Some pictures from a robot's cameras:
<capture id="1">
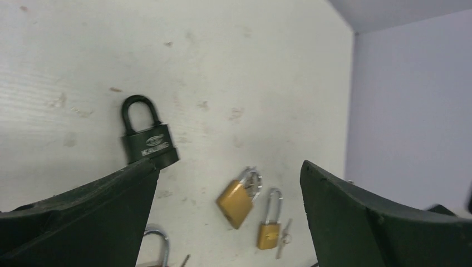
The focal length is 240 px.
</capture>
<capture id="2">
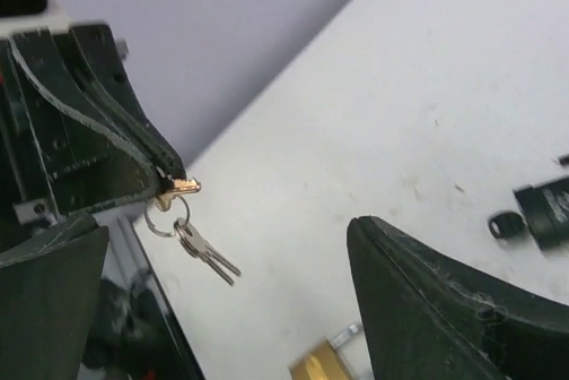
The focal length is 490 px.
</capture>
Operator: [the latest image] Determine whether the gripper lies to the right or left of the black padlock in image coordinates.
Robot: Left
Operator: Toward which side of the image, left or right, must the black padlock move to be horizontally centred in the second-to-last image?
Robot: Right
